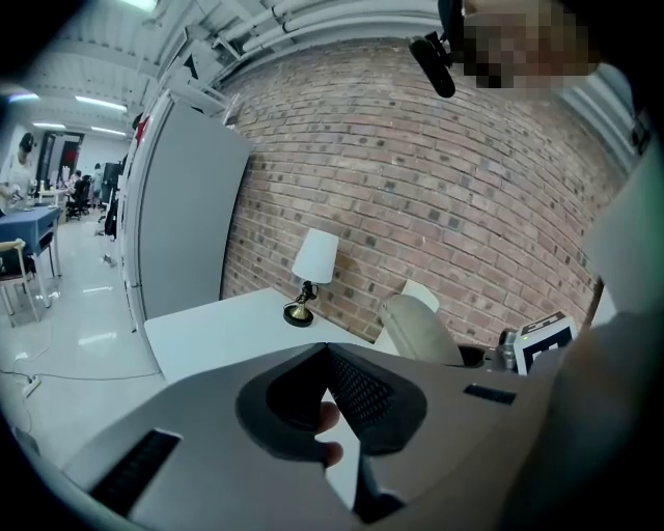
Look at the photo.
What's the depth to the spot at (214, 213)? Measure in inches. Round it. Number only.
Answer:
29
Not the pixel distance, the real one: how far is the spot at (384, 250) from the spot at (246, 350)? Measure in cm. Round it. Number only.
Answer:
60
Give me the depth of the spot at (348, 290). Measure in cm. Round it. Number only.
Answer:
68
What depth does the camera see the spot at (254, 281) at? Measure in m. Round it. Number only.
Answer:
0.90
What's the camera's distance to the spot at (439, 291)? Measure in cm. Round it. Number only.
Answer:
54
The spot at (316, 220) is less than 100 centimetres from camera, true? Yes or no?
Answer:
Yes
